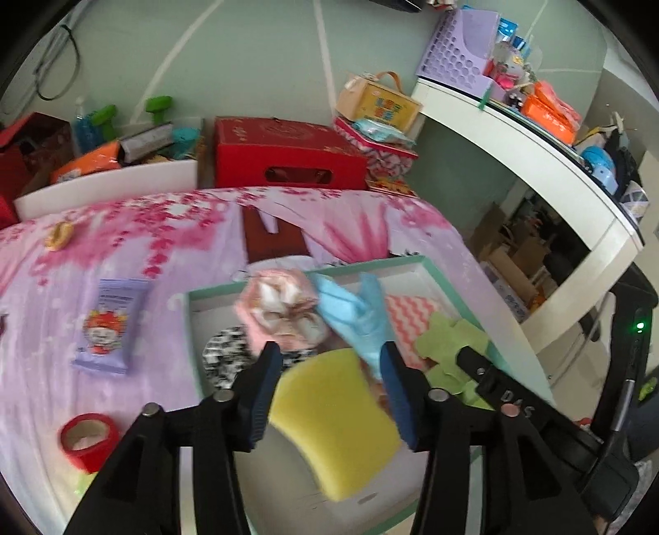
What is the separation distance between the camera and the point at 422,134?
2.641 feet

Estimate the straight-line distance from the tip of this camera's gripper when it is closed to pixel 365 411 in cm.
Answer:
6.2

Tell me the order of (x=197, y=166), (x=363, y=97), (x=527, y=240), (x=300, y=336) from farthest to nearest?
(x=527, y=240) > (x=363, y=97) > (x=197, y=166) > (x=300, y=336)

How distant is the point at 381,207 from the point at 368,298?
328 mm

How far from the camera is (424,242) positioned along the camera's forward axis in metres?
0.403

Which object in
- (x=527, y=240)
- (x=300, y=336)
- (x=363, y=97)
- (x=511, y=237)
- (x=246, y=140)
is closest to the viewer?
(x=300, y=336)

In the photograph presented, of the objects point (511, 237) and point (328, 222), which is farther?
point (511, 237)

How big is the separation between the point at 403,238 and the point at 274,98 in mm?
529

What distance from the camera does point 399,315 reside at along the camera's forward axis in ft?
0.854

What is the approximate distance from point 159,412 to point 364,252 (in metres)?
0.312

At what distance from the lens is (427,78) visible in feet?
1.757

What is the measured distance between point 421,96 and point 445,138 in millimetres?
347

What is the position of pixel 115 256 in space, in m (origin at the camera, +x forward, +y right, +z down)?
(0.219, -0.250, -0.032)

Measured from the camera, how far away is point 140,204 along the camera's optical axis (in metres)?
0.283

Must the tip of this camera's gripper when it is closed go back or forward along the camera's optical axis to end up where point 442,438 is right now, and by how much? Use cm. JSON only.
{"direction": "back", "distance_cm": 7.6}

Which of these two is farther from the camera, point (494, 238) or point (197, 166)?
point (494, 238)

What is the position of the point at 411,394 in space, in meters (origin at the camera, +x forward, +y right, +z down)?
(0.077, 0.028, 0.038)

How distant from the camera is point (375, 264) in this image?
29.1cm

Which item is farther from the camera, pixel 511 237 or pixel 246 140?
pixel 511 237

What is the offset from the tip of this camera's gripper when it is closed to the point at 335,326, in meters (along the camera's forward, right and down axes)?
(0.040, 0.005, -0.005)

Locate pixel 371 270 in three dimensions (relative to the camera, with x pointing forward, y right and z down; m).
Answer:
(0.293, 0.050, -0.015)

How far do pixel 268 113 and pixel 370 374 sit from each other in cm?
69.9

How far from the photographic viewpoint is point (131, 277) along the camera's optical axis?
0.698 feet

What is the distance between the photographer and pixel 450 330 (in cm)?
24.4

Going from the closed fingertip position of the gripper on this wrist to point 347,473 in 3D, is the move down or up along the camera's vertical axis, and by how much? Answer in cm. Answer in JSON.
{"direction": "down", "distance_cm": 9.1}

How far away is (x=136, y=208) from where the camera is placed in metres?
0.275

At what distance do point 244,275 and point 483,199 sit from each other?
1558 mm
